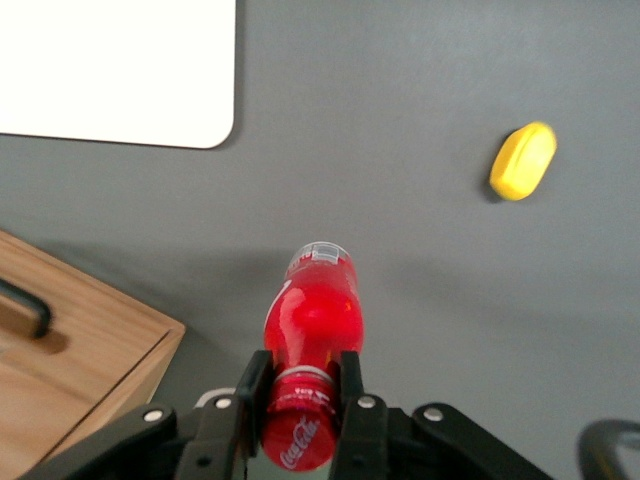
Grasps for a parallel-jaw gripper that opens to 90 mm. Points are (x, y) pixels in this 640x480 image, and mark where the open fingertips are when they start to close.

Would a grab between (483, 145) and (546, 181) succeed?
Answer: Yes

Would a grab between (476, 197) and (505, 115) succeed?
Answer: No

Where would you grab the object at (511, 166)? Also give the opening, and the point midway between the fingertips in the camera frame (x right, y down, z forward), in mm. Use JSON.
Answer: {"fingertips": [[516, 203], [519, 119]], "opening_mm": 89, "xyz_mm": [209, -85, 414]}

